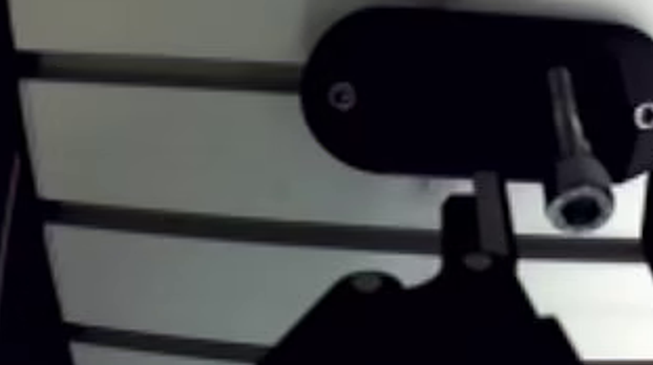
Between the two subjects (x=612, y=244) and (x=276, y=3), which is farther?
(x=612, y=244)

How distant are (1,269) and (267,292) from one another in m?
0.10

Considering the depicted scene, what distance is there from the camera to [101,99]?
232 millimetres

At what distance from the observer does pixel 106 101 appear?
0.23 metres

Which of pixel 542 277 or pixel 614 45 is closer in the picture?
pixel 614 45

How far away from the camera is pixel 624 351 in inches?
10.00

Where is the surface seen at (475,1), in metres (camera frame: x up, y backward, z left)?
(0.048, -0.205, -0.039)

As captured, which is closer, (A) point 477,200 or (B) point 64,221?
(A) point 477,200

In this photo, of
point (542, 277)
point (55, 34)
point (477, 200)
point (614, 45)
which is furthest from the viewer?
point (542, 277)

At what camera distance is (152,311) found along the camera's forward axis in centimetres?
26.7

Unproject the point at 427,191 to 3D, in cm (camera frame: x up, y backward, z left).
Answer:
(-0.3, -23.3, -2.9)

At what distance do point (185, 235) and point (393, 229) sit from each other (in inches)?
2.57

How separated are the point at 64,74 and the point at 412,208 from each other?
113 millimetres

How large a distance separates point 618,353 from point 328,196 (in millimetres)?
112

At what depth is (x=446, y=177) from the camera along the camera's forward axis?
0.21 m

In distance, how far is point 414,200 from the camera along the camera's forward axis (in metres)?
0.23

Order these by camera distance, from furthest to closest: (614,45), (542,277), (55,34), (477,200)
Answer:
(542,277) > (55,34) > (614,45) > (477,200)

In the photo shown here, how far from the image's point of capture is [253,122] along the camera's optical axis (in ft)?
0.75

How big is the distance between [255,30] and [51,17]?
0.201ft

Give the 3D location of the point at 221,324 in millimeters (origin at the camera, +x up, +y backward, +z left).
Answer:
(-47, -266, 35)

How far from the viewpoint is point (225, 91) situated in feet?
0.74

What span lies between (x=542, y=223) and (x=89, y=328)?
6.41 inches

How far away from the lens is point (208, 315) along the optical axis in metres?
0.26
